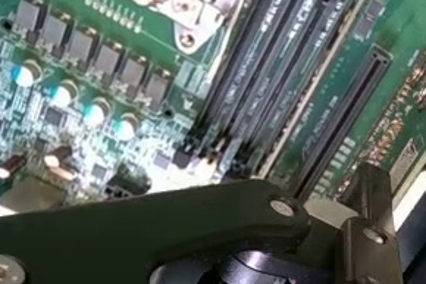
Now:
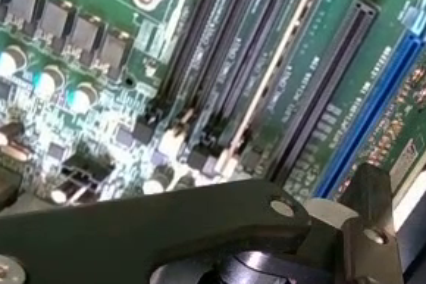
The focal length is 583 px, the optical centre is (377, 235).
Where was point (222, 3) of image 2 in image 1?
[254, 48]
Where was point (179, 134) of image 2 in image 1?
[212, 161]
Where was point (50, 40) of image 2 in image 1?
[100, 76]
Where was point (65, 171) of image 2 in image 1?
[107, 190]
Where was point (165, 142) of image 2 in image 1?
[199, 167]
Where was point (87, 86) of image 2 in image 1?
[130, 116]
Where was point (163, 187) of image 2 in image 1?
hidden
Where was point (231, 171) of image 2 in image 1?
hidden
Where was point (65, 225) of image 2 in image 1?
on the gripper
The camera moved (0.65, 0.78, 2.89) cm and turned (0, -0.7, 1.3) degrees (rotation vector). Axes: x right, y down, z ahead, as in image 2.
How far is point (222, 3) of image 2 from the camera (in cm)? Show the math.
Same point in image 1: (254, 48)
Lens distortion: small
Without the rotation = (254, 48) rotated by (0, 0.7, -1.3) degrees = (257, 51)
Disparity in y = 51 - 3 = 48 px
Pixels from centre = 51 - 235 = -184 px
Depth = (focal length · move down - pixels from centre · move ahead) / disparity = (583 · 0.78 - (-184) · 2.89) / 48 = (454.74 - (-531.76)) / 48 = 986.5 / 48 = 20.6 cm
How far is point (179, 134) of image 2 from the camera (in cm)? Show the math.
Same point in image 1: (212, 161)
Lens distortion: small
Without the rotation = (212, 161) rotated by (0, 0.7, -1.3) degrees = (218, 165)
Disparity in x = 218 - 179 = 39 px
Pixels from centre = 218 - 377 = -159 px
Depth = (focal length · move right - pixels from centre · move ahead) / disparity = (583 · 0.65 - (-159) · 2.89) / 39 = (378.95 - (-459.51)) / 39 = 838.46 / 39 = 21.5 cm
